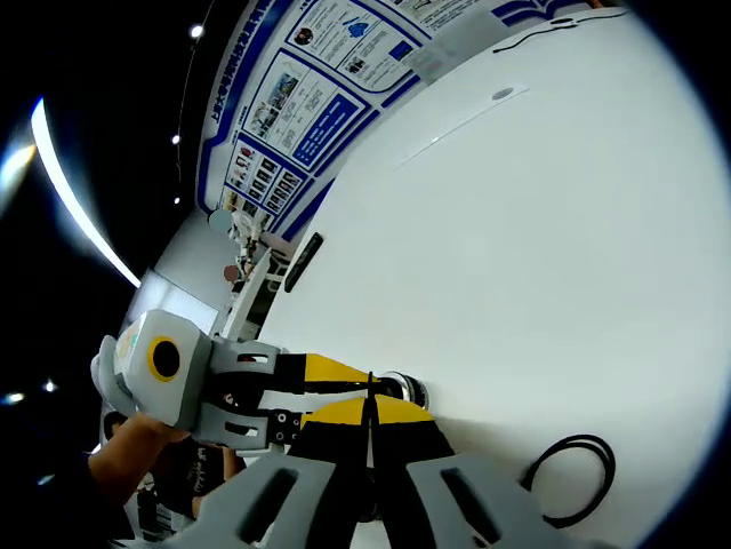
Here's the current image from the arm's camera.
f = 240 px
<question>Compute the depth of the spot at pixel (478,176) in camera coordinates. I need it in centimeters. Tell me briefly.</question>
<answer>About 20.8 cm from the camera.</answer>
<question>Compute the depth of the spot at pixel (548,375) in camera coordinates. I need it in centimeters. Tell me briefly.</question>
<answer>About 8.7 cm from the camera.</answer>
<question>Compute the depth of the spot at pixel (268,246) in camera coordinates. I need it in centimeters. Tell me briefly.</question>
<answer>About 207.4 cm from the camera.</answer>
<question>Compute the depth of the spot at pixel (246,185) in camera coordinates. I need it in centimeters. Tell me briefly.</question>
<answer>About 276.0 cm from the camera.</answer>
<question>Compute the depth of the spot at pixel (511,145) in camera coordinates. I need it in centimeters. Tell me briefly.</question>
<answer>About 18.5 cm from the camera.</answer>
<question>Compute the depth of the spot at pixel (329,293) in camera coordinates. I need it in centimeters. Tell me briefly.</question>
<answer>About 35.1 cm from the camera.</answer>
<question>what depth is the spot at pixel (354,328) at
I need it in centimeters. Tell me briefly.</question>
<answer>24.9 cm or so.</answer>
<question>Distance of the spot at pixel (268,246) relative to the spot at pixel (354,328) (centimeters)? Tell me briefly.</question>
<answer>About 207.8 cm, straight-line.</answer>
